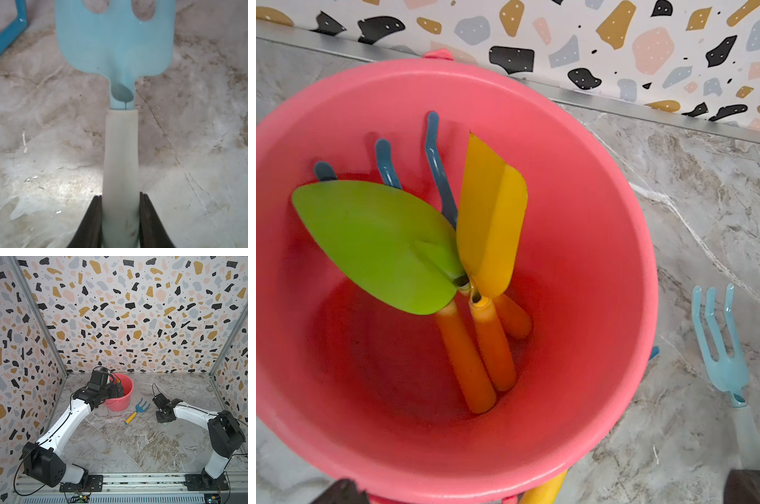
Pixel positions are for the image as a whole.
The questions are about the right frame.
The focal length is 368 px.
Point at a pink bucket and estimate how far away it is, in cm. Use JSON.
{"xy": [572, 286], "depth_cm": 28.0}
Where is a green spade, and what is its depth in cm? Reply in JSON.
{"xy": [379, 246], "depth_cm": 20.6}
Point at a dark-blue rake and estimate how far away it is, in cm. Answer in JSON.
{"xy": [437, 165], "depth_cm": 23.8}
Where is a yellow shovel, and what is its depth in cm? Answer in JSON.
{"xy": [491, 217], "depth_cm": 20.7}
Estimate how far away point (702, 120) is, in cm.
55.4
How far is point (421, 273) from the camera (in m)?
0.226
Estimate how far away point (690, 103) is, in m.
0.536
